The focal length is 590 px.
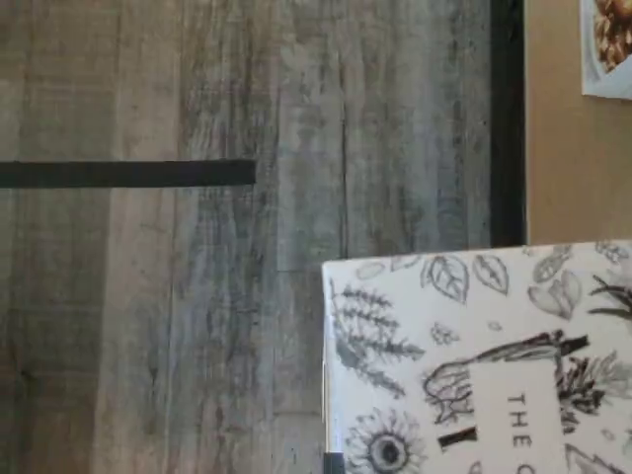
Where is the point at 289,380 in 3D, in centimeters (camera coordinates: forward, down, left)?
(40.7, 9.1, 2.4)

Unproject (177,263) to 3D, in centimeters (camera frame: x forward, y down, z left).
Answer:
(41.7, 1.1, 10.3)

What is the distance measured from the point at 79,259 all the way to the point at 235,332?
4.75 inches

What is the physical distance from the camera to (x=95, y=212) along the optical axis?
1.383 ft

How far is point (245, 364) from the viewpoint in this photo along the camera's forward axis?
40.8cm

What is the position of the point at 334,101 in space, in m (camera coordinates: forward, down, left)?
(0.432, -0.106, -0.007)

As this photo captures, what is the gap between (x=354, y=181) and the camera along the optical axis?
1.394 ft

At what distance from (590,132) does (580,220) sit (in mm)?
53

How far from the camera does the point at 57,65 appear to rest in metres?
0.434

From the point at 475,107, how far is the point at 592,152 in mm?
104

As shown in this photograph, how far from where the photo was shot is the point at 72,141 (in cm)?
42.8

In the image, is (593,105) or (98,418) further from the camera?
(98,418)

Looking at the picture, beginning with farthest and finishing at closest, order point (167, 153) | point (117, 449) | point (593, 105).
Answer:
point (167, 153)
point (117, 449)
point (593, 105)

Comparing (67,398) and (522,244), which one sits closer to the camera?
(522,244)

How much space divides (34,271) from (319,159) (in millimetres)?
213

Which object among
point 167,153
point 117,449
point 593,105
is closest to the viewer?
point 593,105

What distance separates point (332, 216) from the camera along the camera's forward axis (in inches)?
16.58

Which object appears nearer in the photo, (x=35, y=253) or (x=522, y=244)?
(x=522, y=244)

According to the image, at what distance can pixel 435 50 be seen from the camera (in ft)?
1.435

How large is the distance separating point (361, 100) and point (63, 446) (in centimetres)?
31.5

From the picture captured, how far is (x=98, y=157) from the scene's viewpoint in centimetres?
42.6

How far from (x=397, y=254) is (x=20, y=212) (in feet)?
0.875

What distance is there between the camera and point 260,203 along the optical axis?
42.2cm
